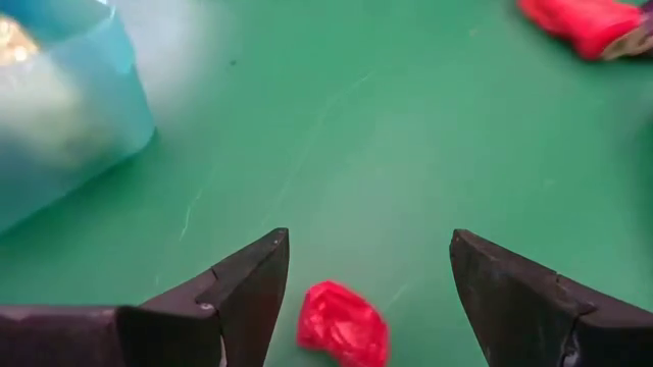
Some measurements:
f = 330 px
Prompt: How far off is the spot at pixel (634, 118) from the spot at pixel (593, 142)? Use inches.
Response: roughly 1.8 inches

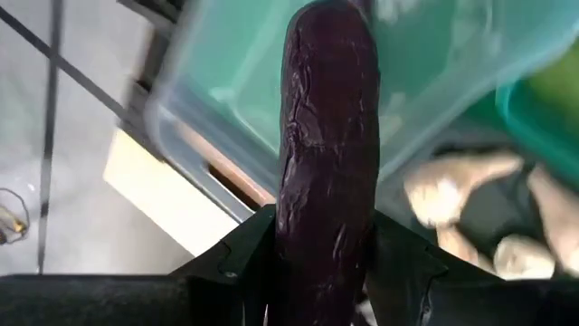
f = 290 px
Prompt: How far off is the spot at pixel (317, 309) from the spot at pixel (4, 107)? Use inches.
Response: roughly 115.9 inches

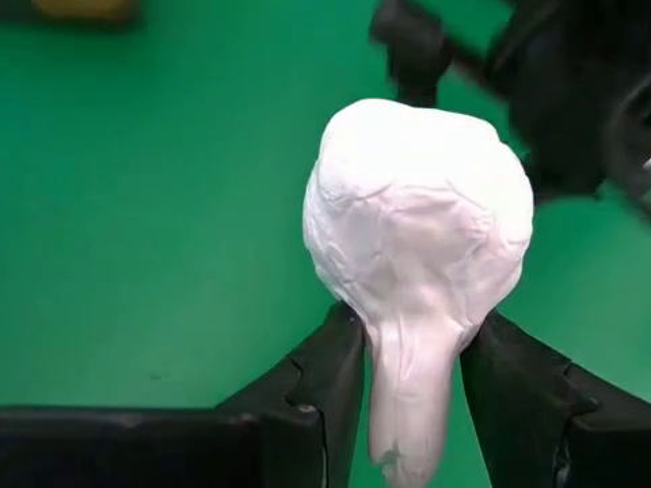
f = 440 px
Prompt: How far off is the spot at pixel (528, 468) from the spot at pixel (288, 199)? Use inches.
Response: roughly 9.5 inches

